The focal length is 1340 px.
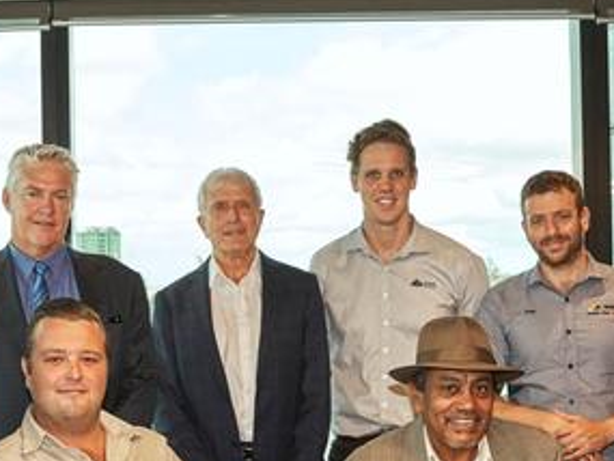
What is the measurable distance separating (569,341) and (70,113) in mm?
2133

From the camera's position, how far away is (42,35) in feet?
16.6

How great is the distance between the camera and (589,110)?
17.4 ft

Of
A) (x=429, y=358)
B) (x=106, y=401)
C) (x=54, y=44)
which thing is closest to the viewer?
(x=429, y=358)

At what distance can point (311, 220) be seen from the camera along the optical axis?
17.2ft

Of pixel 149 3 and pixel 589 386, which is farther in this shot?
pixel 149 3

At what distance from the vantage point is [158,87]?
17.0ft

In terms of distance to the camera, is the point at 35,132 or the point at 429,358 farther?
the point at 35,132

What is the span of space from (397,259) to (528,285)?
405 millimetres

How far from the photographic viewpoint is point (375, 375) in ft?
13.6

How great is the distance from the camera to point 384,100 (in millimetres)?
5297

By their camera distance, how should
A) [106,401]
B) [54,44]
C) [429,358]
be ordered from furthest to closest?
[54,44]
[106,401]
[429,358]

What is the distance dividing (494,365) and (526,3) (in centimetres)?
251

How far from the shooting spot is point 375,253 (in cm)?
421

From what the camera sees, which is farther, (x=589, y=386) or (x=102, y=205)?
(x=102, y=205)

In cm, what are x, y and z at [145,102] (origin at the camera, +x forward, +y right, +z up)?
(518, -63, 50)

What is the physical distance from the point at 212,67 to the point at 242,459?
1.83 m

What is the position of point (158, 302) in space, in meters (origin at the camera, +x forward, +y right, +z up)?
(4.15, -0.46, -0.22)

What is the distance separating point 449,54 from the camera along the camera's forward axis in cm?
530

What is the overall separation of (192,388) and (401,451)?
43.7 inches

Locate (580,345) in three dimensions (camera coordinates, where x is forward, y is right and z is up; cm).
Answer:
(398, 80, -34)

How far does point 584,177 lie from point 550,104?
12.6 inches

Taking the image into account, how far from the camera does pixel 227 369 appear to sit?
405 cm
